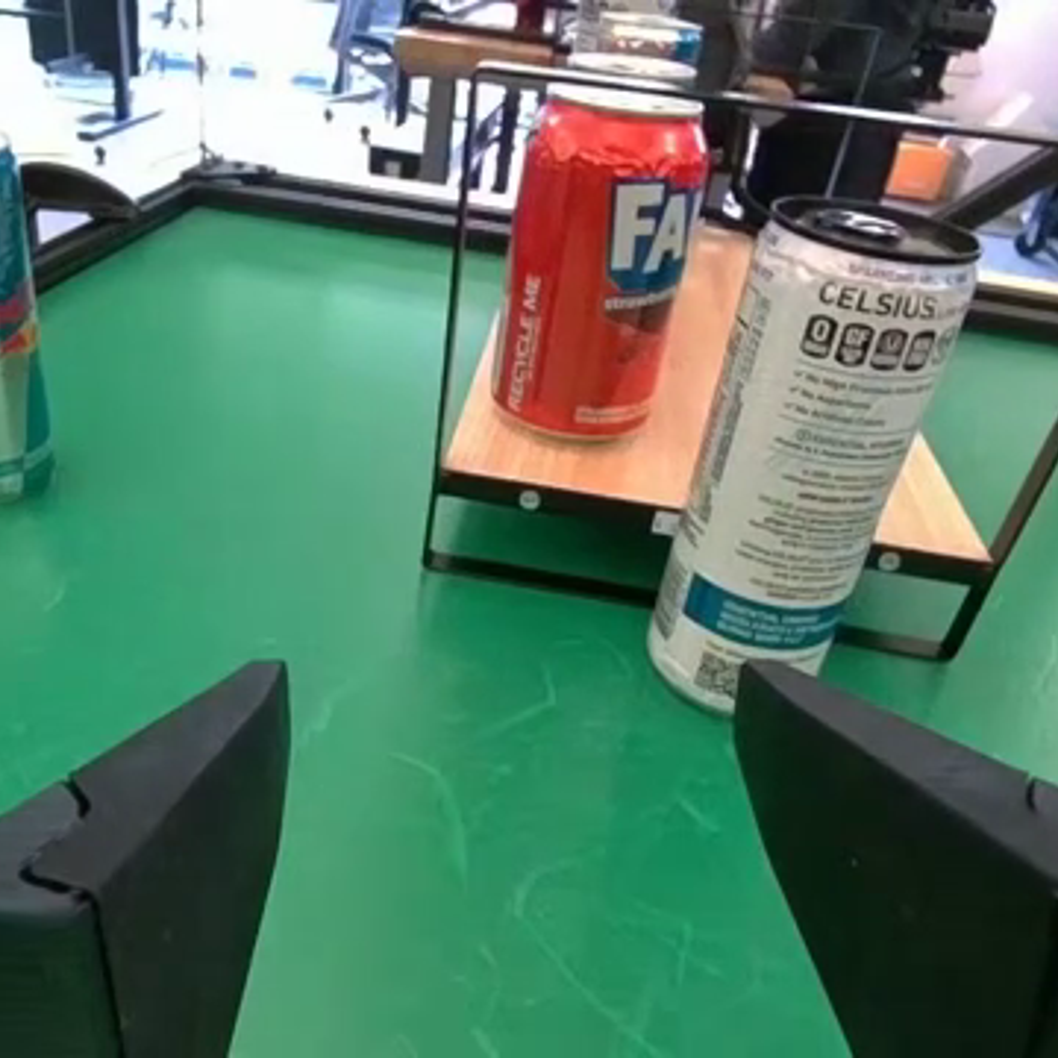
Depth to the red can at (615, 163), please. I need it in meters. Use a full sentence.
The camera sees the red can at (615, 163) at a depth of 0.308 meters.
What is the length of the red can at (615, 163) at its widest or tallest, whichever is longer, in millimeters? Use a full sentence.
The span of the red can at (615, 163) along its longest direction is 121 millimeters.
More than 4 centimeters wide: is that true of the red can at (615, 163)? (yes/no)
Yes
